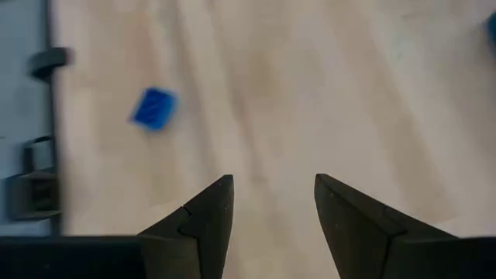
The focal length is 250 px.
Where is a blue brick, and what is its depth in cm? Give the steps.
Position in the image: (155, 107)
Edges: (145, 128), (165, 89)
Apparent size = √((165 − 145)² + (128 − 89)²) = 44 px
Physical size ≈ 5.1 cm
Distance = focal length × physical size / apparent size = 250 × 5.1 / 44 = 29.0 cm
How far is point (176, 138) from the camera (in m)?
0.30
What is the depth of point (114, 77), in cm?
32.8
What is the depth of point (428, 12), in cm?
32.3
